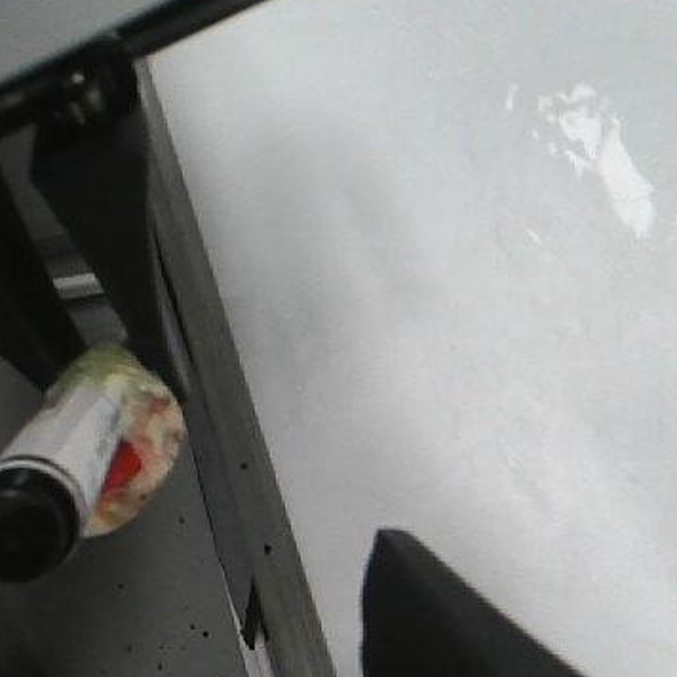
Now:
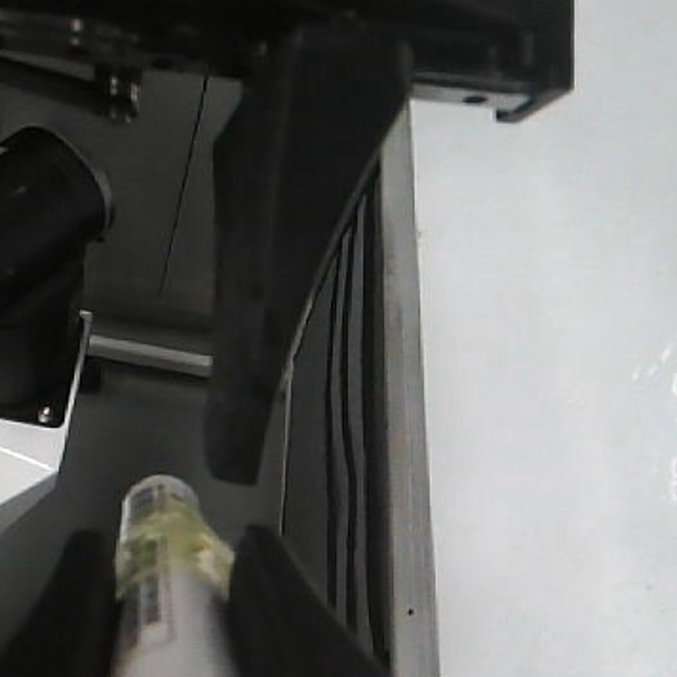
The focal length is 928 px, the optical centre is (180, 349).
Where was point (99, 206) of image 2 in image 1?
moved
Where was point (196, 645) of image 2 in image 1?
moved
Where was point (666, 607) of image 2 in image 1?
[482, 364]
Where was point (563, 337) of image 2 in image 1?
[322, 119]
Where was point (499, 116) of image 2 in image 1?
moved
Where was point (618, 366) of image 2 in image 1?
[379, 127]
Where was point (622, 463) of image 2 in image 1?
[406, 229]
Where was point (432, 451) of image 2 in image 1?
[230, 289]
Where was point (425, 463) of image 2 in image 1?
[226, 304]
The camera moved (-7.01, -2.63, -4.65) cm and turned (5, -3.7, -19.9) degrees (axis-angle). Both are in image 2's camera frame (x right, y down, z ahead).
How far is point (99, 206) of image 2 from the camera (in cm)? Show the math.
Same point in image 1: it moved, so can't triangulate
Estimated depth ≈ 44.5 cm
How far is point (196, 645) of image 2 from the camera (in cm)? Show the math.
Same point in image 1: it moved, so can't triangulate
Estimated depth ≈ 8.7 cm
